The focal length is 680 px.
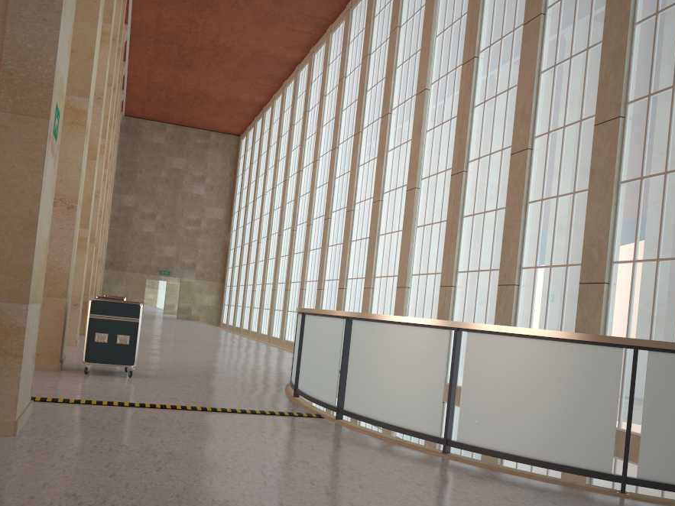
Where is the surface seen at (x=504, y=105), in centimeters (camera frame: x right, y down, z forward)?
(466, -410, 1934)

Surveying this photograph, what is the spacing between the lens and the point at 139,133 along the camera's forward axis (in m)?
60.3

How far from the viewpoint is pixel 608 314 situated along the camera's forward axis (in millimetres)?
14156

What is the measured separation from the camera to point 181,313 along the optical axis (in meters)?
60.5

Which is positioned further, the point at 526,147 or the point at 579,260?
the point at 526,147

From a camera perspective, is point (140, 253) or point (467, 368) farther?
point (140, 253)

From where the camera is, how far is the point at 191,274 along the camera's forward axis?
61.0 meters

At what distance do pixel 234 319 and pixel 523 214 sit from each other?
40.1 meters

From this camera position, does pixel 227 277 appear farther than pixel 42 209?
Yes

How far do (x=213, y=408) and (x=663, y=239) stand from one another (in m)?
8.97

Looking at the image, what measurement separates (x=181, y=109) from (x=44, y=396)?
4905 centimetres

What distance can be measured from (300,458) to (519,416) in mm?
2756

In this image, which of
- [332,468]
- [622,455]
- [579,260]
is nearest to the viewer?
[332,468]

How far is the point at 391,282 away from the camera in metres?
25.2

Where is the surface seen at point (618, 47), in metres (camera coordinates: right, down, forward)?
(5.97, -4.37, 14.96)

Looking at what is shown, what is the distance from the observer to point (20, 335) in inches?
287

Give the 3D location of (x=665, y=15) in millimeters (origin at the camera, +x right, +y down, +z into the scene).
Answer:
(6494, -4684, 13978)

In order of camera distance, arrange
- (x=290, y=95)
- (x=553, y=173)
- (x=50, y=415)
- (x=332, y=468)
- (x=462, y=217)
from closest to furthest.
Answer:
(x=332, y=468), (x=50, y=415), (x=553, y=173), (x=462, y=217), (x=290, y=95)

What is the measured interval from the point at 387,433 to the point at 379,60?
15.8 meters

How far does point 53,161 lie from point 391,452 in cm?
559

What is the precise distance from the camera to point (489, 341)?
28.3 ft

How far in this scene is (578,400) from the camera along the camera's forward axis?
7.92 meters

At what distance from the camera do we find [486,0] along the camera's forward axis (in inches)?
836
